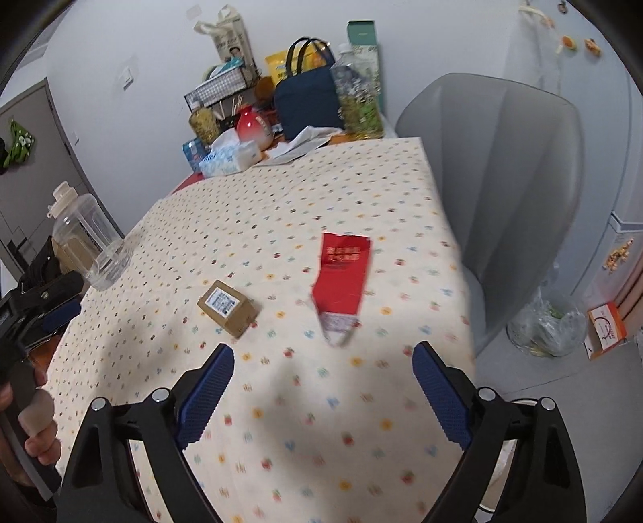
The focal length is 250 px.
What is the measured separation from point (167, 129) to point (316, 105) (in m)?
0.853

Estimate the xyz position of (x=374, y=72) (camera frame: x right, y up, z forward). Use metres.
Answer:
(0.176, 0.670, 0.596)

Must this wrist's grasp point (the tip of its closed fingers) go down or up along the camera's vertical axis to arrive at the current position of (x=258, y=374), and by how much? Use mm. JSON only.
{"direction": "down", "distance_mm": 40}

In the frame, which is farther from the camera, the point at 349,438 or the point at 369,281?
the point at 369,281

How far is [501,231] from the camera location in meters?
0.405

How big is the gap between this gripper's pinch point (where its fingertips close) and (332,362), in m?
0.050

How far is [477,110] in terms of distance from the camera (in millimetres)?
365

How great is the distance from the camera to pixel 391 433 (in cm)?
12.6

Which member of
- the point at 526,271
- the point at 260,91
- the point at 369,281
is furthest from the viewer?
the point at 260,91

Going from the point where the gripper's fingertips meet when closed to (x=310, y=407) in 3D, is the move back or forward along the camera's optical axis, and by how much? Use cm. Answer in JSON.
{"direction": "forward", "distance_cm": 2.2}

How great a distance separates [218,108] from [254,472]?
0.977 metres

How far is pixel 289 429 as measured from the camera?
0.469 feet

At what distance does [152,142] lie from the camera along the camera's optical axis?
2.940 ft

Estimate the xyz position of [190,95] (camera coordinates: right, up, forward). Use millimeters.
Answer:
(-482, 662, 632)

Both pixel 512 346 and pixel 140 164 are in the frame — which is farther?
pixel 140 164

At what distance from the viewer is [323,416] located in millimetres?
145

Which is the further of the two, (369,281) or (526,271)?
(526,271)

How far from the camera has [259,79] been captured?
2.218 feet

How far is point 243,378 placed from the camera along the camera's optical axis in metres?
0.177

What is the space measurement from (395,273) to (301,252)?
0.103 m

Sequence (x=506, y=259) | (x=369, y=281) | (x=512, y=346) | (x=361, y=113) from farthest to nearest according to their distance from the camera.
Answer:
(x=512, y=346) → (x=361, y=113) → (x=506, y=259) → (x=369, y=281)

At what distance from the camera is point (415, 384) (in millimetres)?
144

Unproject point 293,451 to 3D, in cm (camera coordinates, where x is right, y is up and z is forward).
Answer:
(-1.8, -11.5, 13.1)

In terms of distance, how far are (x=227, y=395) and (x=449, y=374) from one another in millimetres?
163

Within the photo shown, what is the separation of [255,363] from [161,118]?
1.244 metres

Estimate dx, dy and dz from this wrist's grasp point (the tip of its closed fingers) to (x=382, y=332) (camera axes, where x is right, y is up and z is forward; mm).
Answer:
(44, -6, 48)

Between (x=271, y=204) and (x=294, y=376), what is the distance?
0.867 ft
